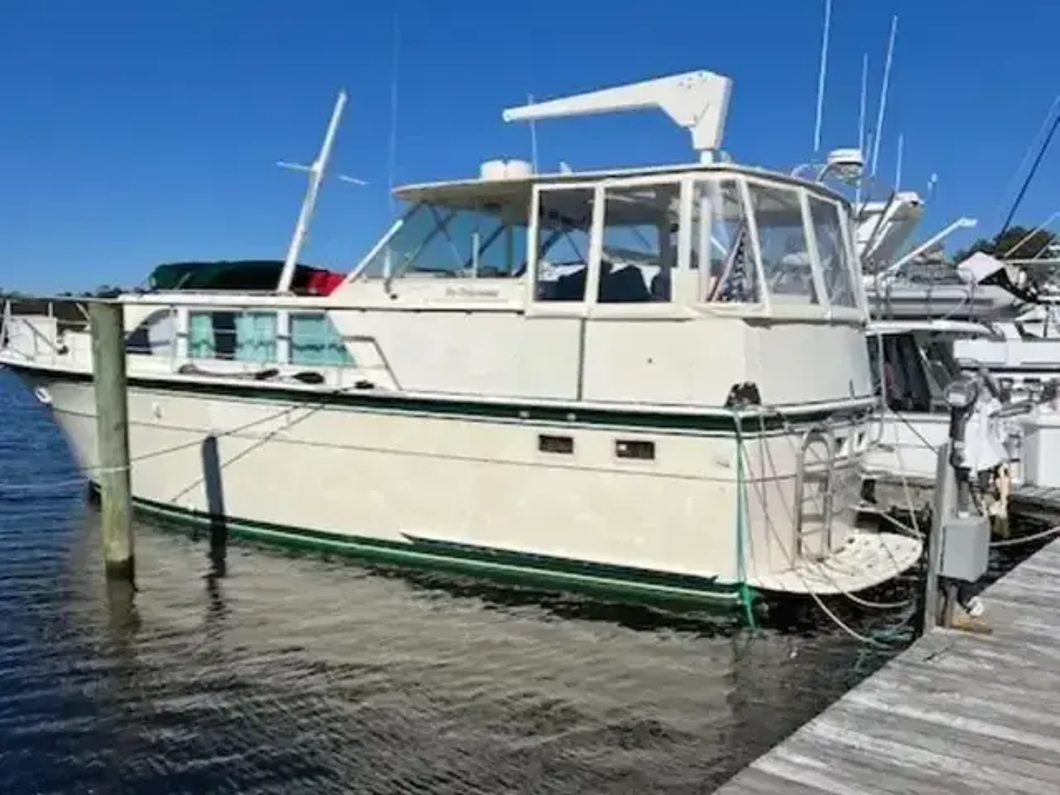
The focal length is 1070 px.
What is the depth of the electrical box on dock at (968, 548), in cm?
601.6
